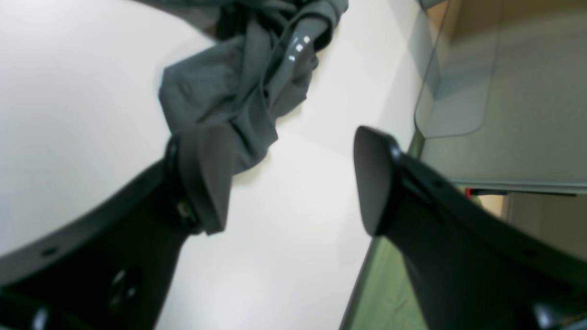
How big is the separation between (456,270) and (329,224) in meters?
0.30

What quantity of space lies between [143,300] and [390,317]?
0.51 m

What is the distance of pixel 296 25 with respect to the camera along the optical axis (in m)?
0.27

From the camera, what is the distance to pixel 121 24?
195 millimetres

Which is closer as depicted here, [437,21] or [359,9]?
[359,9]

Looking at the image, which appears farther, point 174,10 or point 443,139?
point 443,139

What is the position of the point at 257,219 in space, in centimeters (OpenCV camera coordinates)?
(-3.8, 5.8, 27.8)

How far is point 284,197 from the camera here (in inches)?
11.95

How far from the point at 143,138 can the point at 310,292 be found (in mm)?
264

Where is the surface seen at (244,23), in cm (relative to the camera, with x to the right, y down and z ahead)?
(-4.9, -14.1, 26.0)

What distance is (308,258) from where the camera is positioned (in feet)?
1.08

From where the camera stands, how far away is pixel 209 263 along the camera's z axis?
0.796ft

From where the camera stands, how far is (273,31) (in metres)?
0.27

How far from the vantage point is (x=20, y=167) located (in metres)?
0.16

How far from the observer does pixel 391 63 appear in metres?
0.48

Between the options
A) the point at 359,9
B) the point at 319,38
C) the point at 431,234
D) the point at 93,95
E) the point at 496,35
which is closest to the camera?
the point at 431,234

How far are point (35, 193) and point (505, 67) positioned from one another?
0.74 metres

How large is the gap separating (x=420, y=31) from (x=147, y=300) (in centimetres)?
67.4

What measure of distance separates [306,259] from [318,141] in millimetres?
150

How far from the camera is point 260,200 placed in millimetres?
281

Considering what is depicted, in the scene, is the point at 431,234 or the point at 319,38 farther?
the point at 319,38

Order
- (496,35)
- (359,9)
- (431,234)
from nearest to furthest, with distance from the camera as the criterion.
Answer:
(431,234) < (359,9) < (496,35)

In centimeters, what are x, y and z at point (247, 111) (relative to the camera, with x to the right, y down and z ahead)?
(-4.5, -5.2, 25.4)
